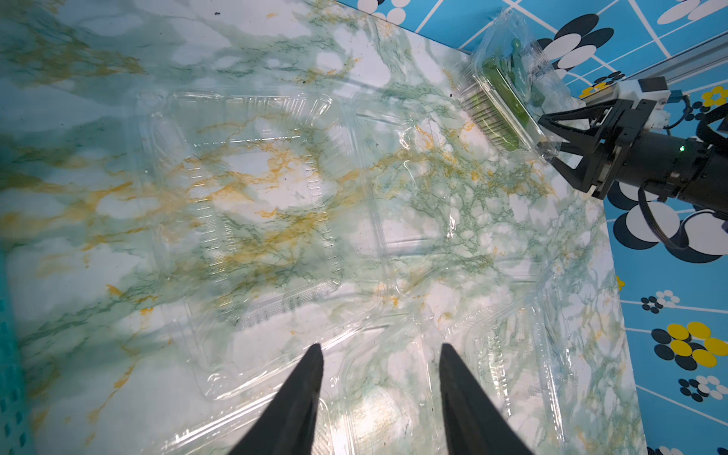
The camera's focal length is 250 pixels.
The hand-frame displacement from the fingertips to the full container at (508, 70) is 0.188 m to the right, 0.096 m up and 0.341 m forward.
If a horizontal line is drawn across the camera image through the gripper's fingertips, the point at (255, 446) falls below it.
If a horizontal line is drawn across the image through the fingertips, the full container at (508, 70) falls above it.
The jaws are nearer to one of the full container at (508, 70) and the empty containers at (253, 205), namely the empty containers.
